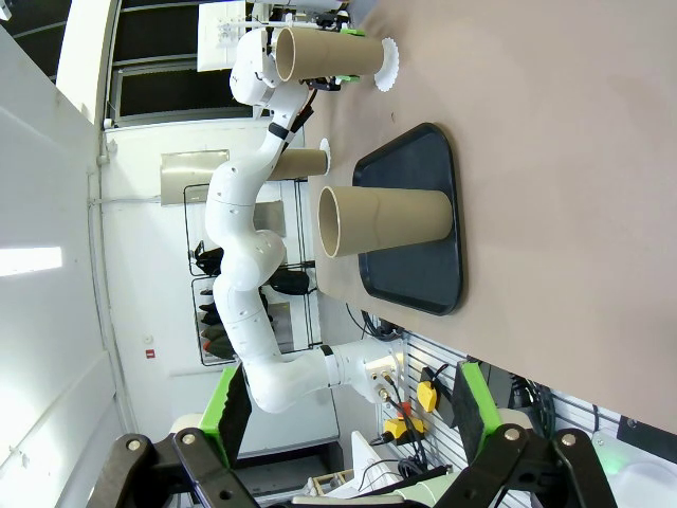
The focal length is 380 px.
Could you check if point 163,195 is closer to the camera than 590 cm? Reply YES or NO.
YES
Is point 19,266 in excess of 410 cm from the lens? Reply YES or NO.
NO
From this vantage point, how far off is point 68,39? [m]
Relative to the camera, point 68,39 sits at a depth of 2.886 m.
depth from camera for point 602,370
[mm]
Point 602,370 is at a depth of 275 mm.
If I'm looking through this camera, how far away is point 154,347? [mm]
The estimated depth of point 154,347 from the camera is 3817 mm.
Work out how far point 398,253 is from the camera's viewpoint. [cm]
Point 398,253 is at a depth of 64.2 cm.
